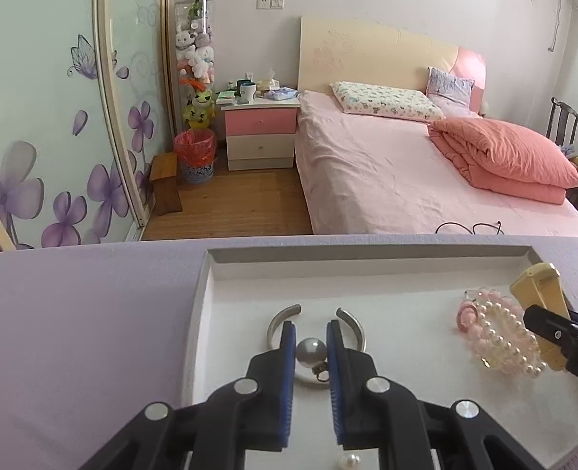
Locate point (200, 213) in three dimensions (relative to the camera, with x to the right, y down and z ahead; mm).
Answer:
(-478, -120, 1516)

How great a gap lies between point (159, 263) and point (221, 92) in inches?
68.55

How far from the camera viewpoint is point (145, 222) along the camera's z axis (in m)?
1.43

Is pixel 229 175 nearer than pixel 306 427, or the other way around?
pixel 306 427

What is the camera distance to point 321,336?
0.638ft

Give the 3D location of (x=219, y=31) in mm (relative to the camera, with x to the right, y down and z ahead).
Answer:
(-480, -1340, 1531)

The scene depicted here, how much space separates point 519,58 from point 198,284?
117.86 inches

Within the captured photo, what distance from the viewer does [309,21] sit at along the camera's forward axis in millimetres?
1504

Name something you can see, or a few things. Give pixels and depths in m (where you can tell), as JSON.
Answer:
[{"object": "white tray", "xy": [213, 309], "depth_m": 0.209}, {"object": "small white pearl earring", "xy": [349, 461], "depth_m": 0.122}, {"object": "silver cuff bracelet", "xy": [354, 326]}, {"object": "grey pearl earring", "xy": [311, 351], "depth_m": 0.111}]

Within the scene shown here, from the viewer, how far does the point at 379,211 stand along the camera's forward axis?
32.69 inches

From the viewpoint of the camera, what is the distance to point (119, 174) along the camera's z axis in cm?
118.5

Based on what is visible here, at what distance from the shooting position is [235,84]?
174.1 centimetres

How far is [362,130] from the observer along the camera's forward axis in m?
1.34

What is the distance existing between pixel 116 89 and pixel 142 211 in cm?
64.7

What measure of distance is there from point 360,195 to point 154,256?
0.75 meters

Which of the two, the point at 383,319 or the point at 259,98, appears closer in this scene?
the point at 383,319

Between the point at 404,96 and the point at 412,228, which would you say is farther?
the point at 404,96

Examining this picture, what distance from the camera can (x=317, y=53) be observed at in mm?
1639
